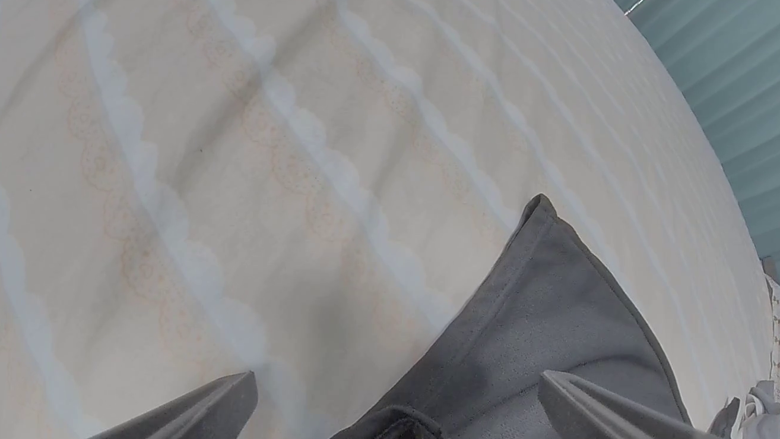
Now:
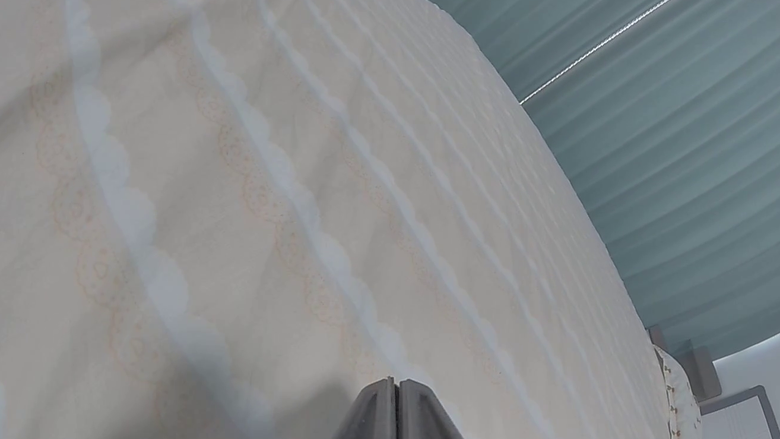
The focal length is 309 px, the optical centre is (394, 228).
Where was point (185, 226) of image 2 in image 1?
[434, 89]
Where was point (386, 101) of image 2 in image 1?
[519, 17]
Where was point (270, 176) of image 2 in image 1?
[468, 65]
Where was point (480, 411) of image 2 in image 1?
[614, 237]
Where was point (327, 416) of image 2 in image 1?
[527, 204]
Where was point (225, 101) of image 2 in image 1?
[426, 19]
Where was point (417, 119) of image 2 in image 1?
[543, 29]
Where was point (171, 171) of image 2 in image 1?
[416, 59]
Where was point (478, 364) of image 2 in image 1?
[610, 205]
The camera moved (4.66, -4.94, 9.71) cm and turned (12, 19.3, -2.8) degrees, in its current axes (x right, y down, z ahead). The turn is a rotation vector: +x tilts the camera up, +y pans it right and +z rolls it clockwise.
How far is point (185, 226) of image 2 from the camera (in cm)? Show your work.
Same point in image 1: (434, 89)
Lens distortion: too large to triangulate
Depth ≈ 11.2 cm
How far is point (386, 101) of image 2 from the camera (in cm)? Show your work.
Same point in image 1: (519, 17)
Lens distortion: too large to triangulate
Depth ≈ 27.8 cm
